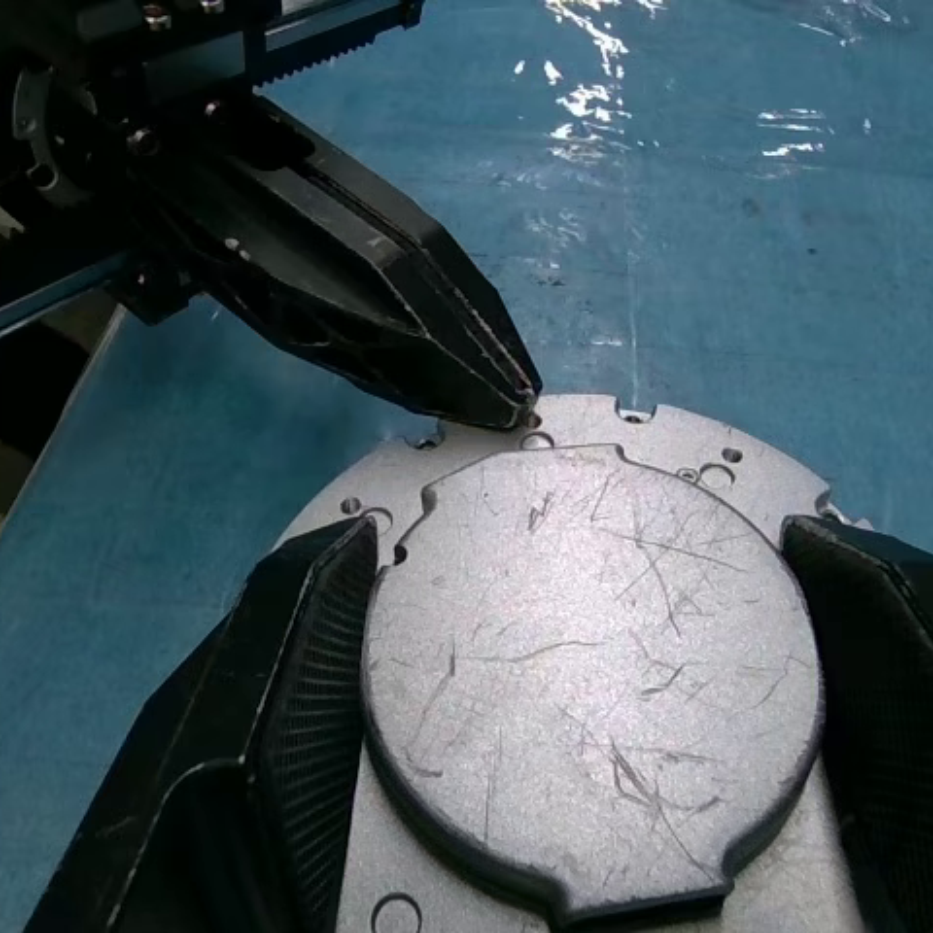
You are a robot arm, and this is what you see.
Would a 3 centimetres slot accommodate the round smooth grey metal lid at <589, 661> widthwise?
Nope
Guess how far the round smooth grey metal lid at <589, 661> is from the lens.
Approximately 3.2 inches
